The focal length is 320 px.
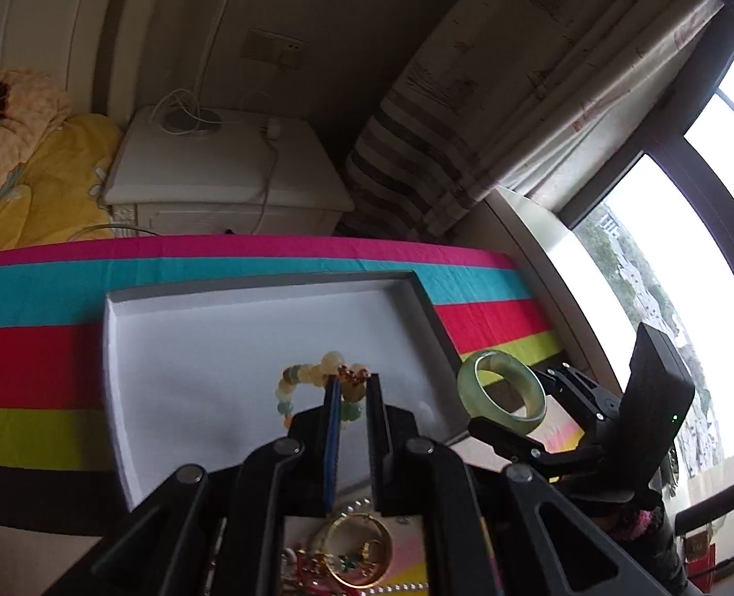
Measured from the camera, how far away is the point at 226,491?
0.207 feet

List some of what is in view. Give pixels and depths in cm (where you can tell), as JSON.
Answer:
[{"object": "grey box", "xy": [438, 329], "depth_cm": 31.8}, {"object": "gold bangle", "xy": [358, 551]}, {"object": "multicoloured bead bracelet", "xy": [304, 381]}, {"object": "white nightstand", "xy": [221, 163], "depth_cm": 55.7}]

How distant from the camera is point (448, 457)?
0.238ft

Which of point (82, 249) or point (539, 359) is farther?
point (539, 359)

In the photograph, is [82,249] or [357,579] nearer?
[357,579]

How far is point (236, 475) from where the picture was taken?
68 millimetres

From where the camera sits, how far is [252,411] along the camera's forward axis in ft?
0.678

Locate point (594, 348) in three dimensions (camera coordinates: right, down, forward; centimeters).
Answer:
(40.0, 8.5, 45.0)

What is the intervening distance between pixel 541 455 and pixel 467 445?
0.413ft

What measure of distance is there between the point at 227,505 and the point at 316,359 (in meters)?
0.197

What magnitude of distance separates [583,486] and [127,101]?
1.002m

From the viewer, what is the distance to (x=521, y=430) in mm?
189

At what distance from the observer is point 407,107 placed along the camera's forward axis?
2.068 ft

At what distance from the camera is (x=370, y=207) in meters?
0.767

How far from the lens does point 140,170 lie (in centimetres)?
44.7

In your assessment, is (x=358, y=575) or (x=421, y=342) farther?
(x=421, y=342)

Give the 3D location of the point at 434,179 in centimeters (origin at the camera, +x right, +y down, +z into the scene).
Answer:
(15.7, -27.3, 69.0)

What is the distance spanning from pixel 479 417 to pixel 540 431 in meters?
0.232
